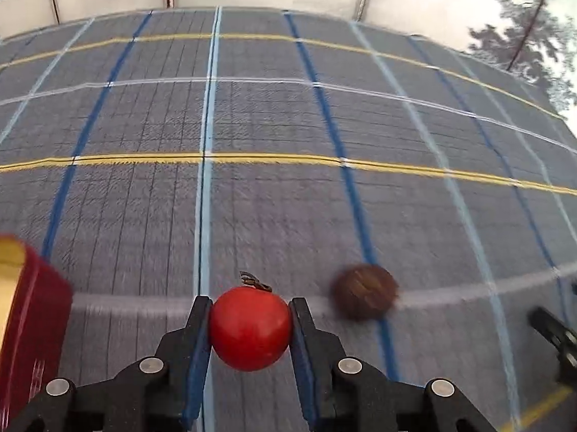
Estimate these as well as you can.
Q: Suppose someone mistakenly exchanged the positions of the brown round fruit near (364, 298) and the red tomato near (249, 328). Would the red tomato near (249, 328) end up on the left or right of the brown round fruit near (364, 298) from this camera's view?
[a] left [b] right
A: b
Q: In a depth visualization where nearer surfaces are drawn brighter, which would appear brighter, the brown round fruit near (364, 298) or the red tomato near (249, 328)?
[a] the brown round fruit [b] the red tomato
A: b
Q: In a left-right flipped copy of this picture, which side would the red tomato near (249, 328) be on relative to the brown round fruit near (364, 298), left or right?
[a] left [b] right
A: b
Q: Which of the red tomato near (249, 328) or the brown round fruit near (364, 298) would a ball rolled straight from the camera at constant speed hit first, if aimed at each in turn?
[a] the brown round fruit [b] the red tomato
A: b
